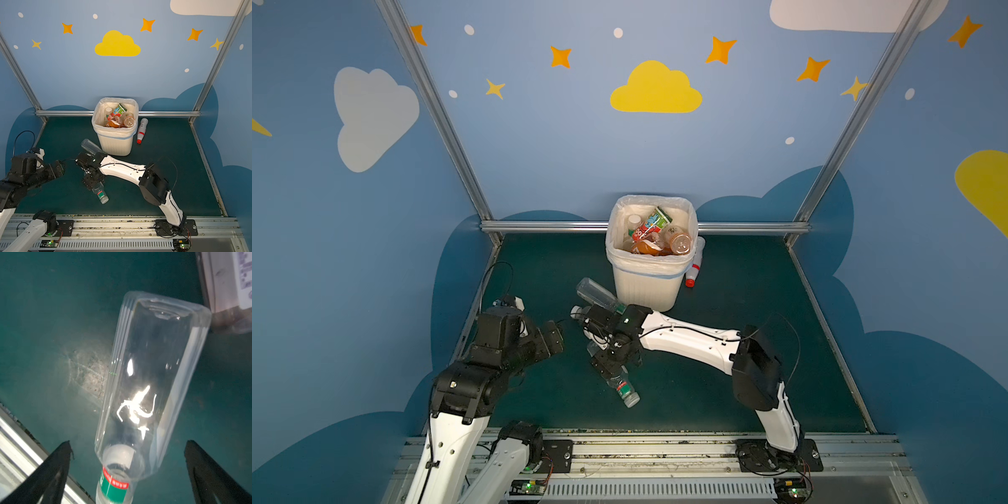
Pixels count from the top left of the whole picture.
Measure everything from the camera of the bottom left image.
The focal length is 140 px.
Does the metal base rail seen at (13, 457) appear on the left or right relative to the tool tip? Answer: Left.
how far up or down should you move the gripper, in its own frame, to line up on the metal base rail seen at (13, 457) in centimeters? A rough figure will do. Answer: 11 centimeters down.
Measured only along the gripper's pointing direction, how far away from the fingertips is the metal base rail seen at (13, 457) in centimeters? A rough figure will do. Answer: 7 centimeters.
